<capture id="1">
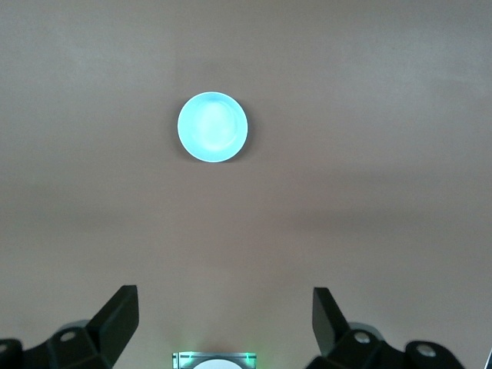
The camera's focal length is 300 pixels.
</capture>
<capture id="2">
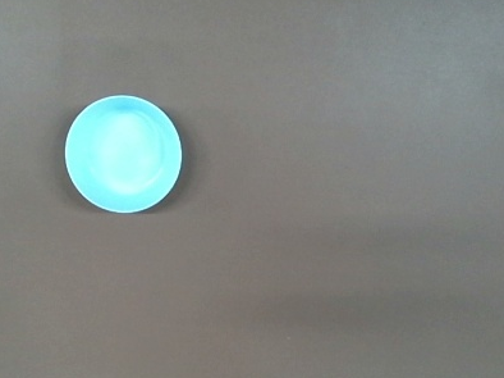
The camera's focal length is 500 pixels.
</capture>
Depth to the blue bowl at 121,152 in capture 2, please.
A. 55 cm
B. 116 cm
A
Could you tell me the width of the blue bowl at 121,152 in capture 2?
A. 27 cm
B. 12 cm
B
